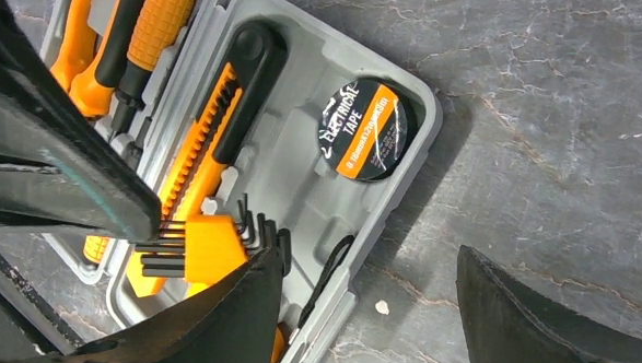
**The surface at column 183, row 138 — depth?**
0.256 m

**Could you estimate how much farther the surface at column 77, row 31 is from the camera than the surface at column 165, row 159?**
0.042 m

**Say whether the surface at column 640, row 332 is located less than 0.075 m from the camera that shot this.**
No

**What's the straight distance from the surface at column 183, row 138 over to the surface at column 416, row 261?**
0.136 m

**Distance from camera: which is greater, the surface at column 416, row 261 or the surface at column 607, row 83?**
The surface at column 416, row 261

